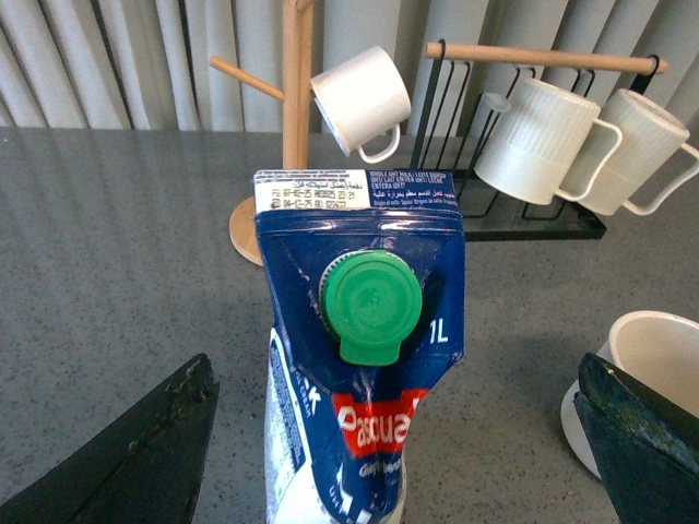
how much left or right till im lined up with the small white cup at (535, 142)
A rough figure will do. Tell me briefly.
From here, 16 cm to the right.
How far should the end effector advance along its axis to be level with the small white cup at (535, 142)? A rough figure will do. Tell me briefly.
The small white cup at (535, 142): 32 cm.
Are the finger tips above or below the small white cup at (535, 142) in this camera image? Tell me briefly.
In the camera image, the finger tips are below the small white cup at (535, 142).
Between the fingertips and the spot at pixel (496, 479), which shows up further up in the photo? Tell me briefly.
In the photo, the fingertips appear further up.
